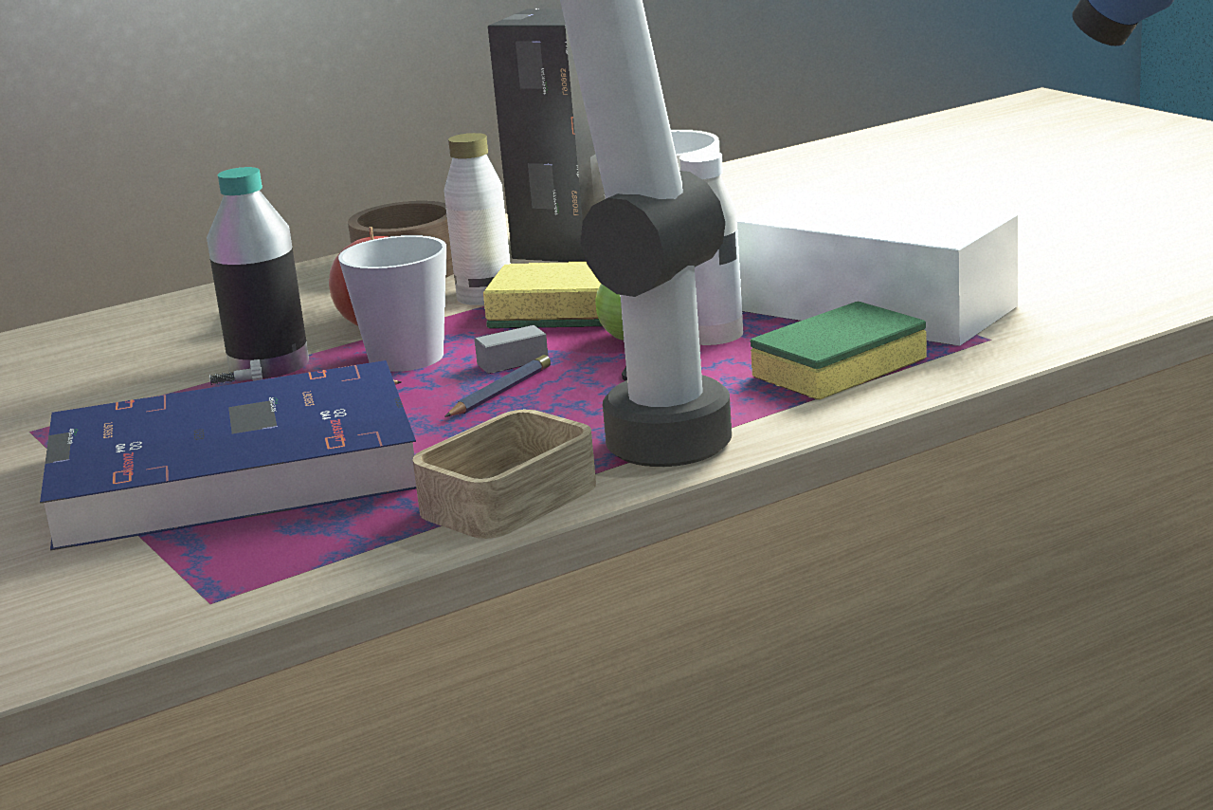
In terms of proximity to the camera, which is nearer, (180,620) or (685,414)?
(180,620)

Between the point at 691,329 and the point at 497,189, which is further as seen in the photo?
the point at 497,189

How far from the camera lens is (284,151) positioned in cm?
391.9

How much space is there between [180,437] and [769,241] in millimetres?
461

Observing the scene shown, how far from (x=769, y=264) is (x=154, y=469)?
49.1 centimetres

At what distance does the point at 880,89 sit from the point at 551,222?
295.3cm

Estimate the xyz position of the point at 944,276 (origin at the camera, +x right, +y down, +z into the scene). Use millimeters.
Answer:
(236, -90, 1285)

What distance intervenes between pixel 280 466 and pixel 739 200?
696 mm

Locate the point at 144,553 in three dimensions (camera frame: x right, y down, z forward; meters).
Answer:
(-0.273, 0.088, 1.089)

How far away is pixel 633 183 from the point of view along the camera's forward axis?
43.10 inches

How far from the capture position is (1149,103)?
4.587 metres

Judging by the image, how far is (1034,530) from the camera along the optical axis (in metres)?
2.920

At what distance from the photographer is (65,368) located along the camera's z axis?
141.1 centimetres

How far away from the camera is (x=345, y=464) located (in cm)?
112.9

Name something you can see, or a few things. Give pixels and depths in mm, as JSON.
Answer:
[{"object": "box", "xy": [542, 137], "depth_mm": 1525}, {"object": "bottle", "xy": [474, 217], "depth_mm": 1444}]

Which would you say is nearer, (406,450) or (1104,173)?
(406,450)

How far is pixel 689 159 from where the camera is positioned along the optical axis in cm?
130.6

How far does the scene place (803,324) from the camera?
50.45 inches
